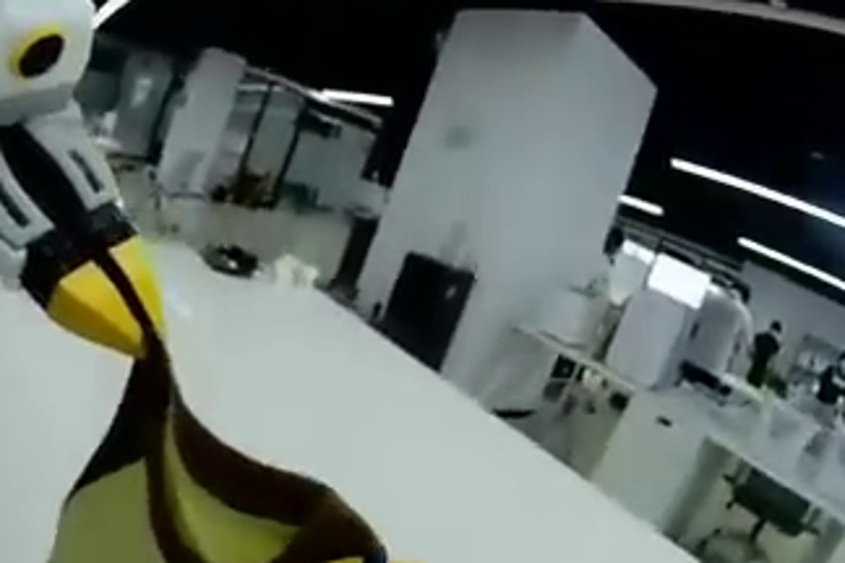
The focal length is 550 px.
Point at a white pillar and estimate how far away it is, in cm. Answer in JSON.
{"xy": [515, 165], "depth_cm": 293.0}
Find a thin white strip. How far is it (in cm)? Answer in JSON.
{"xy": [822, 280], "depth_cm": 524.4}
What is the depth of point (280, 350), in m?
1.210
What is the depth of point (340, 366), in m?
1.247
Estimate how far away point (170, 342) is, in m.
1.029
